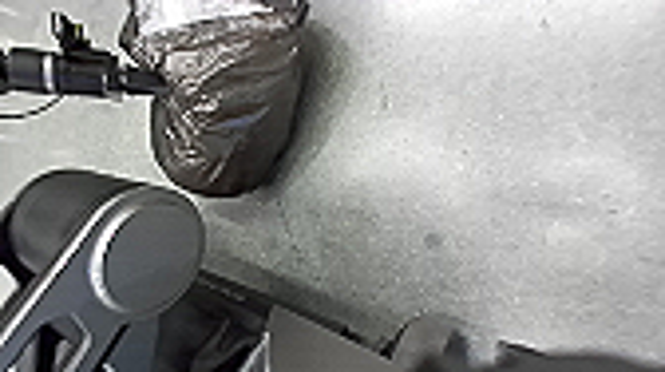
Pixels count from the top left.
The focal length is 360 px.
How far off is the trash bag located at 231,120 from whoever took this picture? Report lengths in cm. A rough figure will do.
about 51 centimeters
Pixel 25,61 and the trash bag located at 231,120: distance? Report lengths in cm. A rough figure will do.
about 30 centimeters
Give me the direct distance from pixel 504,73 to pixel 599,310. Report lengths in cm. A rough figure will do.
about 31 centimeters
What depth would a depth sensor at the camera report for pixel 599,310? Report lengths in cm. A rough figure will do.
about 41 centimeters
